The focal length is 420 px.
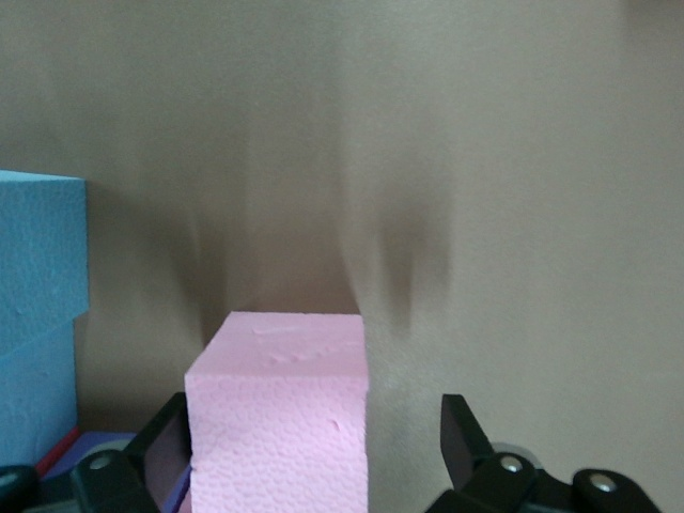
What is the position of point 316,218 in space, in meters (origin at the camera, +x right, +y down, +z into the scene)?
(-0.012, -0.018, 0.178)

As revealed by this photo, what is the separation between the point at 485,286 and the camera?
0.613ft

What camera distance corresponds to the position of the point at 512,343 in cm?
19.3

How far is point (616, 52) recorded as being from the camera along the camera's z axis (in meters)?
0.17

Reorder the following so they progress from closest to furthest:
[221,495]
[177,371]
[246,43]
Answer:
[221,495]
[246,43]
[177,371]

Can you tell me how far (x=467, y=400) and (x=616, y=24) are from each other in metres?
0.17

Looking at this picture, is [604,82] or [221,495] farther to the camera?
[604,82]

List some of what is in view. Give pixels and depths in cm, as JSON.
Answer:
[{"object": "blue block", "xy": [37, 289], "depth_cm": 15.0}]

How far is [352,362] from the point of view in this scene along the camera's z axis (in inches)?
5.42

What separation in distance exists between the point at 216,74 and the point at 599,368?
0.22 meters

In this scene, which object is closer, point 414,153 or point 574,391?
point 414,153

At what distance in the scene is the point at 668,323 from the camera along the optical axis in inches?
7.60

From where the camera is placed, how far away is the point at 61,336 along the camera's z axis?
179 millimetres

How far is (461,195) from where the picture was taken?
17.8 centimetres

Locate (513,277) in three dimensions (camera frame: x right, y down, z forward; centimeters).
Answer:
(7.6, 0.7, 18.6)

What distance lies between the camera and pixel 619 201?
0.18 m

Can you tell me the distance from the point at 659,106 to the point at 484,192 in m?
0.08

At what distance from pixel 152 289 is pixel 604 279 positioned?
0.20 m
